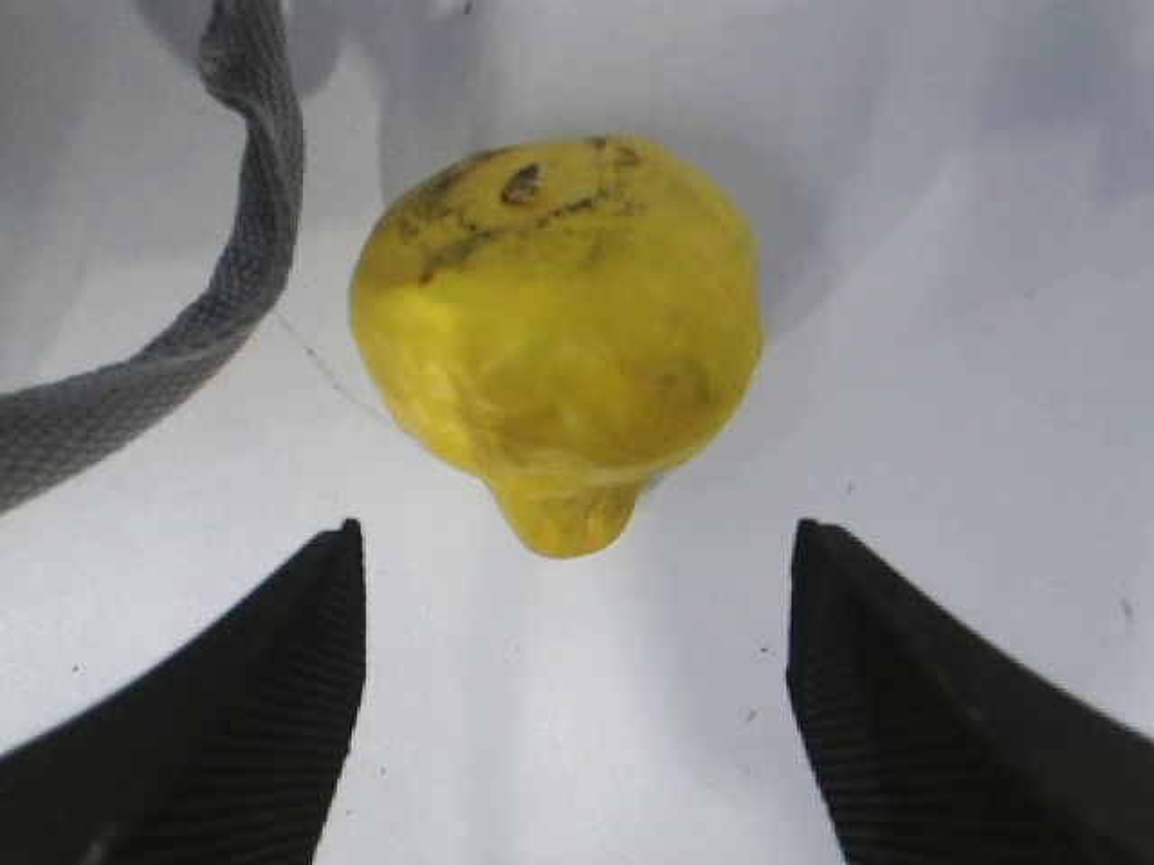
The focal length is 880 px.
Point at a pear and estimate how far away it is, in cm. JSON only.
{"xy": [561, 332], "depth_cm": 13.2}
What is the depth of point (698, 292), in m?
0.14
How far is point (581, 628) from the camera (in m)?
0.22
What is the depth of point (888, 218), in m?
0.20
